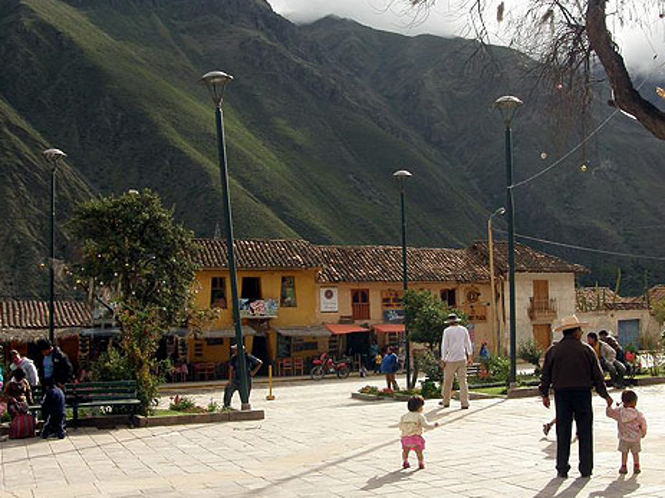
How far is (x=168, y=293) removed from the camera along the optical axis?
25323 millimetres

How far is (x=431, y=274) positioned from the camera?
41006 millimetres

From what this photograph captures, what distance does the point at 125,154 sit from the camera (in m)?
76.6

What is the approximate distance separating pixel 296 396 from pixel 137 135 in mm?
60437

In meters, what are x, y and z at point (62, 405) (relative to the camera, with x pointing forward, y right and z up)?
(11.99, -3.81, -2.21)

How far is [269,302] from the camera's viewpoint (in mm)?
37675

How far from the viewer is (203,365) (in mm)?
34373

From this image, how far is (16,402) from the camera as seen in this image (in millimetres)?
12180

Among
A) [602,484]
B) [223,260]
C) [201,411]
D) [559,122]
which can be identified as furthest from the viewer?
[223,260]

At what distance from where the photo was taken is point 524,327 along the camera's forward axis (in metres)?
42.3

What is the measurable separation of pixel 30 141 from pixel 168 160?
38.5 ft

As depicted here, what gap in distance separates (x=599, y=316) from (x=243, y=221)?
31.8 meters

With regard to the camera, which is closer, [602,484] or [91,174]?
[602,484]

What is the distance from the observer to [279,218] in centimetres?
7222

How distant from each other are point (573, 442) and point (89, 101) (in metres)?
77.1

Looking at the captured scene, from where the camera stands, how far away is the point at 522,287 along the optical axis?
4224cm

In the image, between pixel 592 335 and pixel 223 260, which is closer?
pixel 592 335

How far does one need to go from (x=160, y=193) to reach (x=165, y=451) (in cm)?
6349

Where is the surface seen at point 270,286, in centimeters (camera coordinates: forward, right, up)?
(3805, -278, -169)

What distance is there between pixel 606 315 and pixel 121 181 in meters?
44.9

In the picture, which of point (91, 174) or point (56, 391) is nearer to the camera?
point (56, 391)

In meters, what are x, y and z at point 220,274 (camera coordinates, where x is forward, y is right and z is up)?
(37.10, -4.91, -1.14)

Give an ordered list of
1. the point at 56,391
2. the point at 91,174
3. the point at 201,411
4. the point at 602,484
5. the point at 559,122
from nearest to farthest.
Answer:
the point at 602,484 → the point at 559,122 → the point at 56,391 → the point at 201,411 → the point at 91,174
